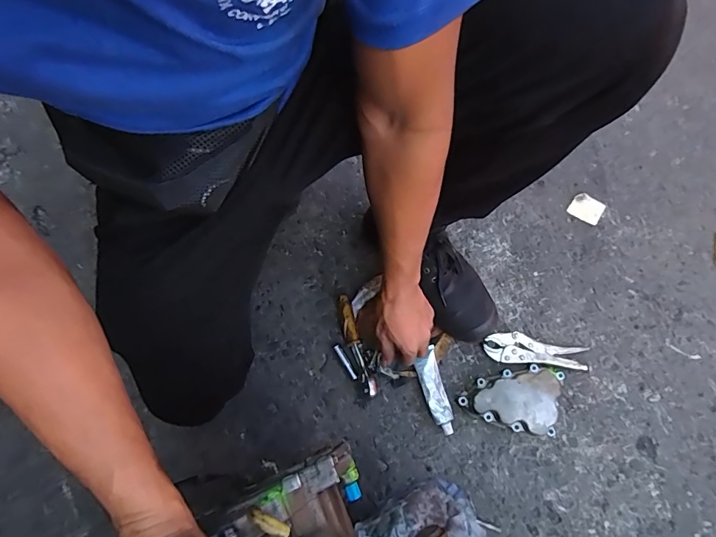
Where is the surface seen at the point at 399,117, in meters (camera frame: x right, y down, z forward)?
(0.035, -0.126, 0.355)

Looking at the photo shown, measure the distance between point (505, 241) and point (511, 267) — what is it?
50 mm

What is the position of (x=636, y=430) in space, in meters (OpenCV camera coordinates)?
(0.449, 0.262, 0.687)

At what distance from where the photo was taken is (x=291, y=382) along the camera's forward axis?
714 millimetres

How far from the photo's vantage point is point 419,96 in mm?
326

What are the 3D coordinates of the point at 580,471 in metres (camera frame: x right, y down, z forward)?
(0.352, 0.320, 0.671)

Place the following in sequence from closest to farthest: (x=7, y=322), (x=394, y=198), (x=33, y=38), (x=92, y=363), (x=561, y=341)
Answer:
(x=33, y=38) → (x=7, y=322) → (x=92, y=363) → (x=394, y=198) → (x=561, y=341)

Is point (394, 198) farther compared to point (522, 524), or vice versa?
point (522, 524)

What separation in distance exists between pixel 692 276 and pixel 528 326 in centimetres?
31.4

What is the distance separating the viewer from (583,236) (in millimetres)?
777

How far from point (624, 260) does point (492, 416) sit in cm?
38.0

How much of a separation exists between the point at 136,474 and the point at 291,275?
0.471 metres

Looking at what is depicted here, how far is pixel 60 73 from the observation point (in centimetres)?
24.0

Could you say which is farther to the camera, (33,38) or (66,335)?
(66,335)

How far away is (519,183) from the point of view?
0.519 m

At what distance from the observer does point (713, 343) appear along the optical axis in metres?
0.723

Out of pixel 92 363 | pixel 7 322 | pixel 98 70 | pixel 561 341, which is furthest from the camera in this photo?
pixel 561 341

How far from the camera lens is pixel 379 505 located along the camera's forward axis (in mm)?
658

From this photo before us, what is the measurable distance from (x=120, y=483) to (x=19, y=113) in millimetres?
888

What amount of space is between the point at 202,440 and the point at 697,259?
0.917 meters

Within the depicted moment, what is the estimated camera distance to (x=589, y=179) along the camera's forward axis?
808mm

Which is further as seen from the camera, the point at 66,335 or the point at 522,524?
the point at 522,524

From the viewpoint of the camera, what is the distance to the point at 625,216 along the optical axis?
0.783 meters
